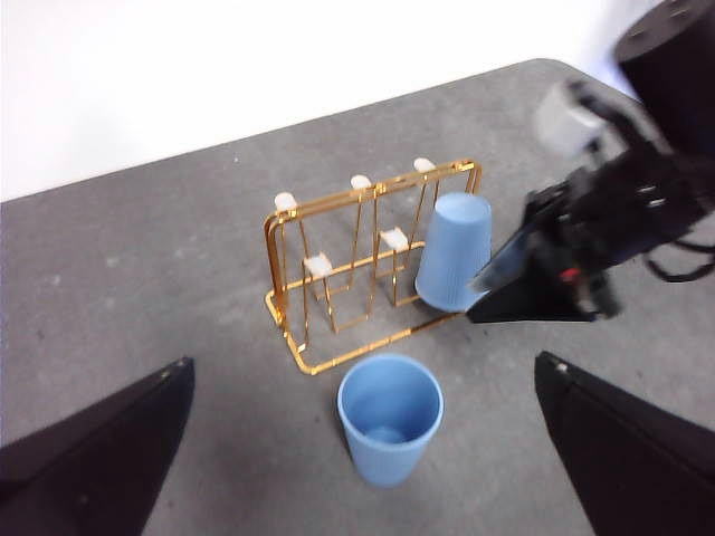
What move do the gripper fingers need, in their own frame, to reach the blue cup @ column 391, row 402 (cm)? Reply in plain English.
2.3 cm to the right, 20.5 cm down and 27.6 cm forward in the hand's frame.
